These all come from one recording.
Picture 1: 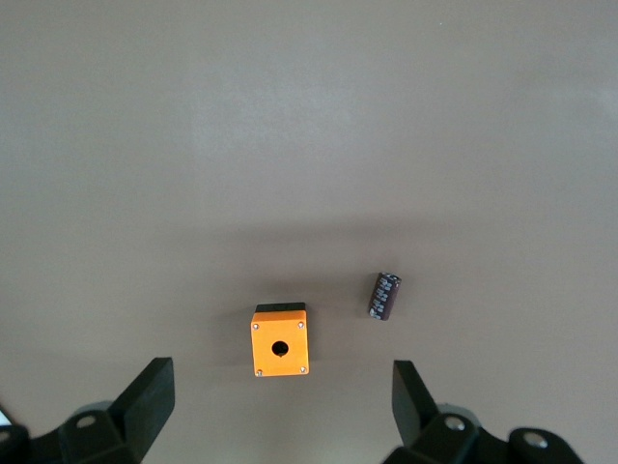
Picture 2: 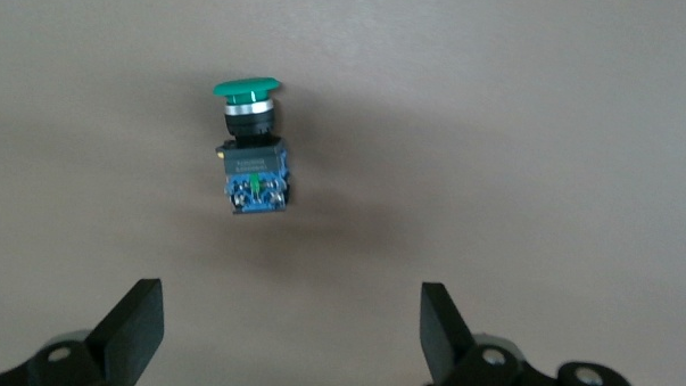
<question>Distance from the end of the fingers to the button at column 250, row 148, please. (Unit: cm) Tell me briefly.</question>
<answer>approx 11.0 centimetres</answer>
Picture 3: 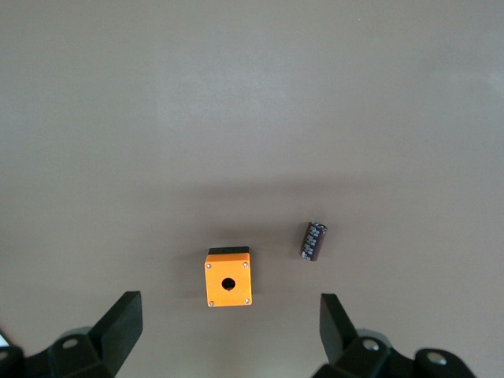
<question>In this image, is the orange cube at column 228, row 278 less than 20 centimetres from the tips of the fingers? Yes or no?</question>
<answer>no</answer>
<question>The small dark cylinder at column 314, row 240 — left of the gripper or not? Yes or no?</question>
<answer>no</answer>
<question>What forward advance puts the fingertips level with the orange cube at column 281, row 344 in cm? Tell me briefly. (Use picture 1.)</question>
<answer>33.1 centimetres along the approach axis.</answer>
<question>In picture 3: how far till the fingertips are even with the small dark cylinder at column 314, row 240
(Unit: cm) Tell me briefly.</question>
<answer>35.4 centimetres.</answer>
